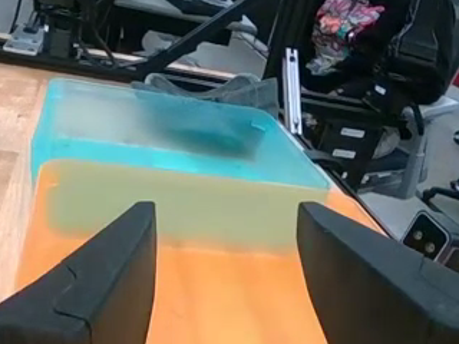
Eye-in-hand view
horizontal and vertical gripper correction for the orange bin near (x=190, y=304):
Left 0.003 m, down 0.175 m.
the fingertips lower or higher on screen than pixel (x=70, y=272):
Higher.
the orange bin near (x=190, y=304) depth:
0.335 m.
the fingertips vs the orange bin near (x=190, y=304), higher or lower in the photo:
Higher.
